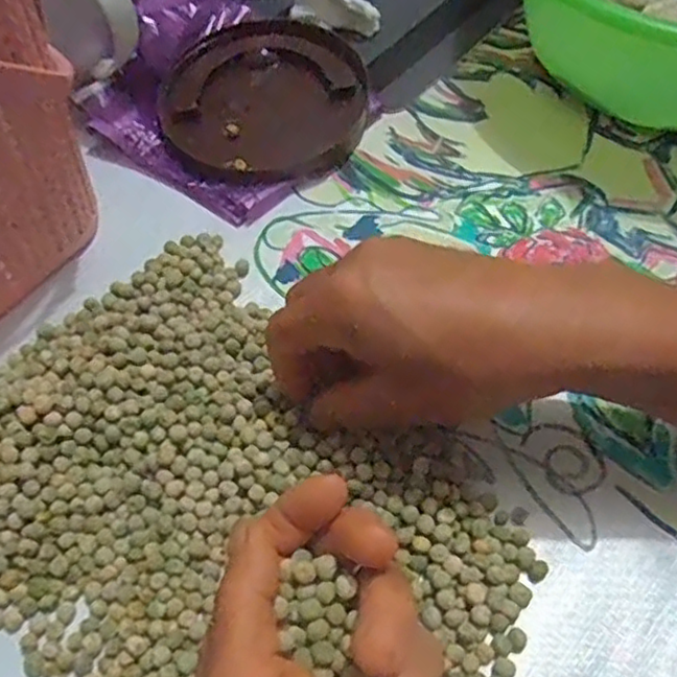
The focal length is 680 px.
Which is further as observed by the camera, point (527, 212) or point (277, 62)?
point (277, 62)

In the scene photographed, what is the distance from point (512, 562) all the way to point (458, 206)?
0.621 feet

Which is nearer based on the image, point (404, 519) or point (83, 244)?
point (404, 519)

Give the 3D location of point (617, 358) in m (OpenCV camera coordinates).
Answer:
(0.092, 0.007, 0.222)

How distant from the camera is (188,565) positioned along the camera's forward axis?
26.8 cm

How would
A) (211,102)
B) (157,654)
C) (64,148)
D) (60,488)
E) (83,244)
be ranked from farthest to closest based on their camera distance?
(211,102) > (83,244) > (64,148) > (60,488) > (157,654)

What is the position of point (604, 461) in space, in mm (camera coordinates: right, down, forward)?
(114, 53, 291)

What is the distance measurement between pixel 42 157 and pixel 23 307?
8.1 centimetres

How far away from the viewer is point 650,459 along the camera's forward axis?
290mm

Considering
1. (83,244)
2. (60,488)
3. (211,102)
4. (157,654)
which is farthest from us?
(211,102)

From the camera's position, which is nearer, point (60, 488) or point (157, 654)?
point (157, 654)

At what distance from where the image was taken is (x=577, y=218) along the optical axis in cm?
36.1

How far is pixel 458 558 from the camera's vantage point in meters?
0.26

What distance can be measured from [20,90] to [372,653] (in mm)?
242

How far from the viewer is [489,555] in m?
0.26

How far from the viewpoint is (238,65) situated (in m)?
0.41

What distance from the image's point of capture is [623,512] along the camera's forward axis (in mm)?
279

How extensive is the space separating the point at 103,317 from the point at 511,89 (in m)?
0.28

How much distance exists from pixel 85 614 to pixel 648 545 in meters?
0.22

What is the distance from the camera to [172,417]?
0.29 m

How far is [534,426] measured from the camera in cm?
29.9

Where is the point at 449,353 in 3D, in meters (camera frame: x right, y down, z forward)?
(0.038, 0.005, 0.233)
